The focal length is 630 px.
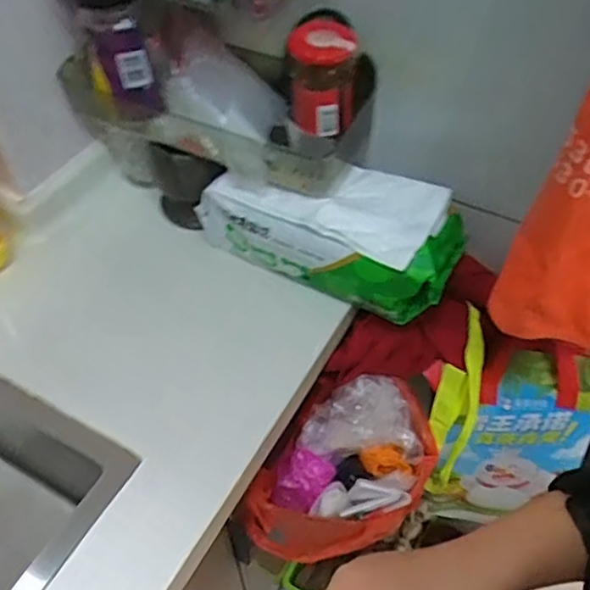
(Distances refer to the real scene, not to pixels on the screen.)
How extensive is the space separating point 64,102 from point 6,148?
9.8cm

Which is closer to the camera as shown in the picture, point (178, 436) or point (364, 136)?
point (364, 136)

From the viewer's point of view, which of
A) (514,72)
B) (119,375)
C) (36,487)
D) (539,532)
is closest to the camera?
(539,532)

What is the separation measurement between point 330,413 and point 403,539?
56.5cm

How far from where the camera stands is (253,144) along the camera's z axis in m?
0.642

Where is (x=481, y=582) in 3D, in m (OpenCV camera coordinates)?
(0.105, 0.162, 0.353)

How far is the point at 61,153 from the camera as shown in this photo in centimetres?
77.8

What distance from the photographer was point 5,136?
69.7 cm

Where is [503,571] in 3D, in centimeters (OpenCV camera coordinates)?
(11.7, 15.5, 35.1)

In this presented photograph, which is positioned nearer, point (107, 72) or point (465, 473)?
point (107, 72)

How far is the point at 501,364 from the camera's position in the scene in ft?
2.440

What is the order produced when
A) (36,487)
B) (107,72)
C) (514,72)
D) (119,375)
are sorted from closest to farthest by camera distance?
(514,72) → (107,72) → (36,487) → (119,375)

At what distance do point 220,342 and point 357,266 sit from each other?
262 mm

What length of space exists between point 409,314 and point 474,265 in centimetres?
11.5

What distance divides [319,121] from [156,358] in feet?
1.310

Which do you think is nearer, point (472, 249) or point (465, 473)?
point (472, 249)

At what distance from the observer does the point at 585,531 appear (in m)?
0.351

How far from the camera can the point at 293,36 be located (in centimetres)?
60.7

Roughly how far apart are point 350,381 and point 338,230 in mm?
215

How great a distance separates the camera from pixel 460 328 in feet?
2.480

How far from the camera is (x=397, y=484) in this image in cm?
73.8

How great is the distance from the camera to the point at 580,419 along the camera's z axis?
0.742 m

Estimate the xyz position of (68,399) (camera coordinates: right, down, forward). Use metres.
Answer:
(-0.313, 0.144, 0.863)
